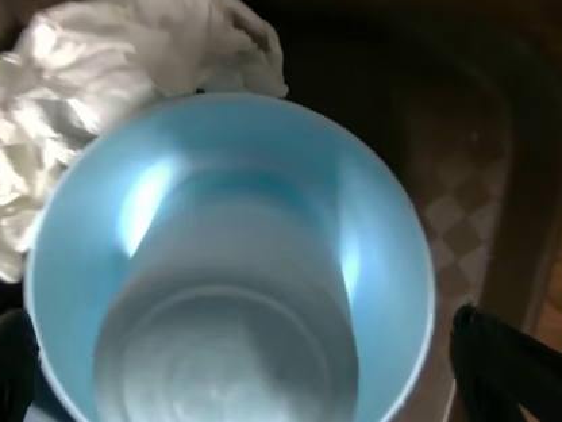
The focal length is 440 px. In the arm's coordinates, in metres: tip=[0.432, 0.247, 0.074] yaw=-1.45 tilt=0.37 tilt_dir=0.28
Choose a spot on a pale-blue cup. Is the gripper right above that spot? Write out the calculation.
Pale-blue cup: at (226, 311)
Spot straight below the gripper: (232, 348)
Offset right in the picture ≈ -0.001 m
Offset up in the picture ≈ 0.011 m
Picture right, in the arm's axes = (cos(yaw), sin(yaw)) = (cos(-1.45), sin(-1.45)) = (0.121, -0.993)
Picture up, in the arm's axes = (-sin(yaw), cos(yaw)) = (0.993, 0.121)
Move = offset right × picture right + offset up × picture up = -0.001 × (0.121, -0.993) + 0.011 × (0.993, 0.121) = (0.011, 0.002) m
Goal = tip + move = (0.432, 0.247) + (0.011, 0.002) = (0.443, 0.249) m
Length of the move = √(0.011² + 0.002²) = 0.011 m
Lined up (within 0.02 m)? 0.011 < 0.02, so yes
